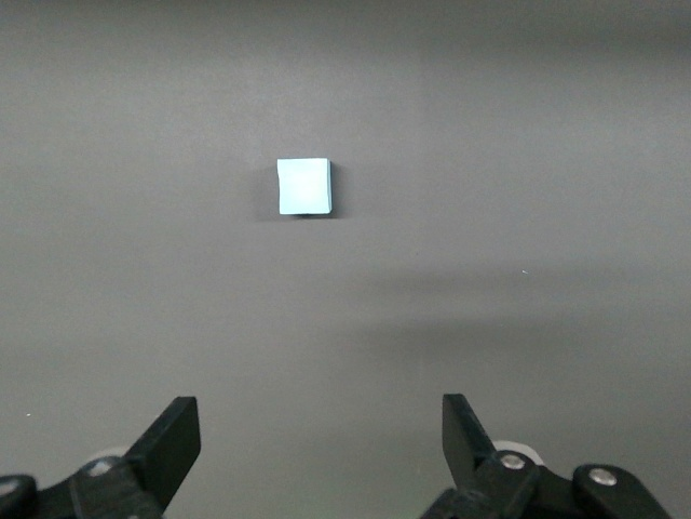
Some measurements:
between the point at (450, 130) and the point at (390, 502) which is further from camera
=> The point at (390, 502)
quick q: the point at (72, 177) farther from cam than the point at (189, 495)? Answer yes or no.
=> No
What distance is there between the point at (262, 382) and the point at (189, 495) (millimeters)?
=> 221 mm
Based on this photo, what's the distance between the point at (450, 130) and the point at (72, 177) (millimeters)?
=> 485 mm
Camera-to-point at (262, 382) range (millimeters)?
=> 586 mm
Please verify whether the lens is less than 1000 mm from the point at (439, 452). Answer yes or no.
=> Yes
